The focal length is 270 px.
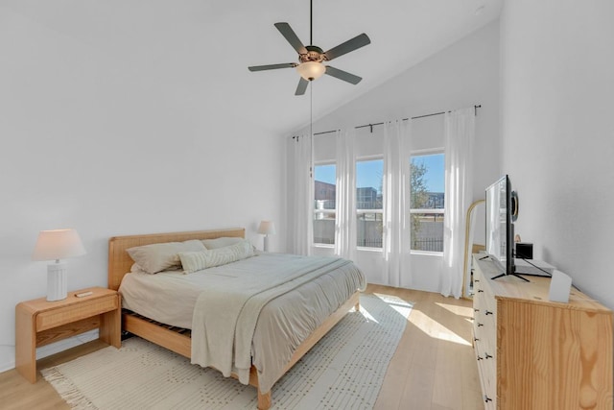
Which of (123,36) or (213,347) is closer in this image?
(213,347)

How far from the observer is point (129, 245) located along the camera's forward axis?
297 cm

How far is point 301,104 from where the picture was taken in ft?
15.4

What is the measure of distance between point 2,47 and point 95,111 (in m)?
0.73

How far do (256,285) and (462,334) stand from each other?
2240mm

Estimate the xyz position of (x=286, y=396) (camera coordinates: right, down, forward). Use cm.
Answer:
(-15, 137, 194)

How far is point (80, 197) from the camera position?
2.62 m

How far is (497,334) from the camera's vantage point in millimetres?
1214

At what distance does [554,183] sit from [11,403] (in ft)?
12.9

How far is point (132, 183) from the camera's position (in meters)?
3.07

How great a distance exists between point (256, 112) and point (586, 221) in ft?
14.1

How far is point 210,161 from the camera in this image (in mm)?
4047

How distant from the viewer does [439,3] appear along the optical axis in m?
3.36

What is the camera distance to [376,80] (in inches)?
182

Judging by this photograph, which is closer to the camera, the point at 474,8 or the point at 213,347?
the point at 213,347

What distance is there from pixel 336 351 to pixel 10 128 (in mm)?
3374

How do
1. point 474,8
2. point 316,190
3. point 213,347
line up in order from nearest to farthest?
point 213,347
point 474,8
point 316,190

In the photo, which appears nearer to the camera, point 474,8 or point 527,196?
point 527,196

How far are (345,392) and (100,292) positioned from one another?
7.70 ft

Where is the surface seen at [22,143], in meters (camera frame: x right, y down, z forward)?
(-2.40, -0.52, 2.27)

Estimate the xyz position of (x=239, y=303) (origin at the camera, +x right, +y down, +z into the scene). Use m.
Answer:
(-0.49, 0.72, 1.96)

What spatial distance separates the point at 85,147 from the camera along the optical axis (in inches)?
105

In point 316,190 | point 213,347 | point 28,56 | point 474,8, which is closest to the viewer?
point 213,347
